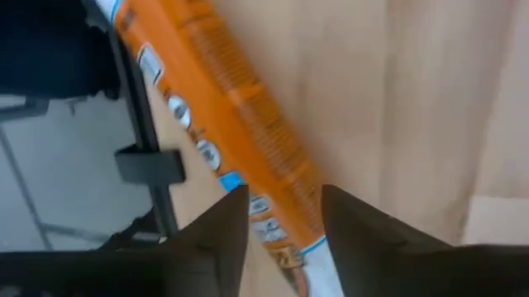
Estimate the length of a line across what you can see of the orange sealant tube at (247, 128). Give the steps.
Physical size ≈ 4.4 cm
Endpoints: (204, 157), (278, 109)
Size in pixels = √((278 - 204)² + (157 - 109)²) = 88 px
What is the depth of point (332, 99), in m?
0.15
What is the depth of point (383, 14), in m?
0.13
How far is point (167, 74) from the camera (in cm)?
11.8
